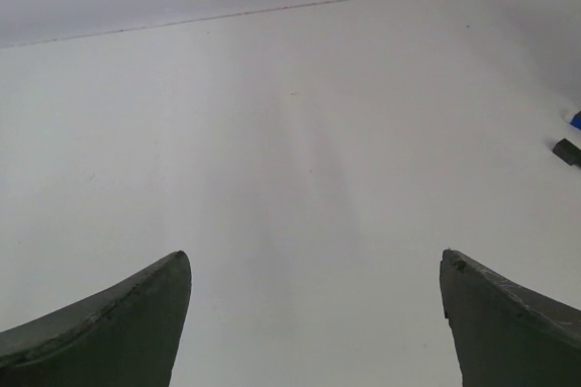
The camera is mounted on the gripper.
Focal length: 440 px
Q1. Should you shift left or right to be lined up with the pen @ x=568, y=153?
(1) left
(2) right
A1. 2

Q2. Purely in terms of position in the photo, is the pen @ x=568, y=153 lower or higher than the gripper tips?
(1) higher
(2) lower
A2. 1

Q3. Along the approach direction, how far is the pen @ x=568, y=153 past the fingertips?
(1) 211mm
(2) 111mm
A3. 1

